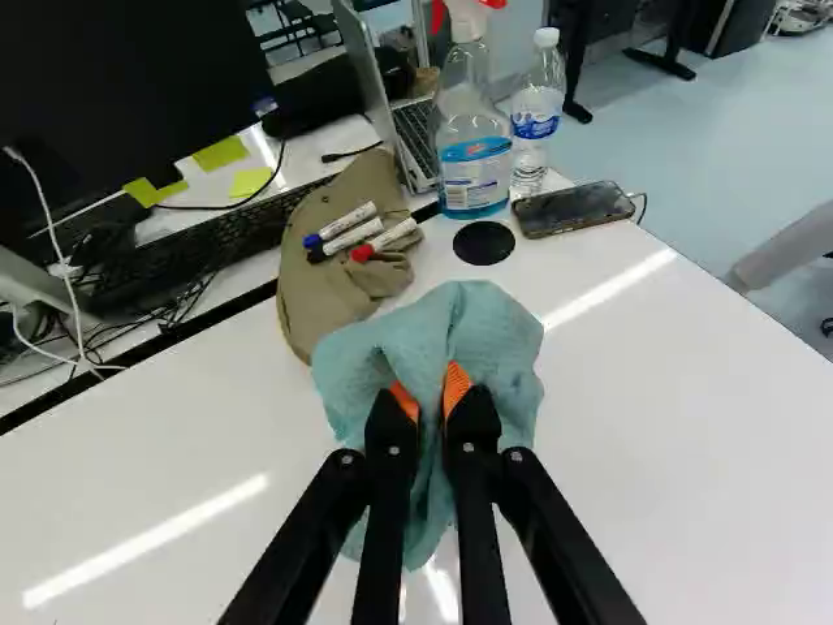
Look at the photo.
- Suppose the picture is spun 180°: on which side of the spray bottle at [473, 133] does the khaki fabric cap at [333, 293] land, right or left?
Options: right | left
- right
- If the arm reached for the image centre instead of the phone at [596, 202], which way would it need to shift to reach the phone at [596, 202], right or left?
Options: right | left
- right
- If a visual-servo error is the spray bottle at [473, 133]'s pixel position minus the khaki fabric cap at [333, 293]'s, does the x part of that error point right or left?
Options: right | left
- right
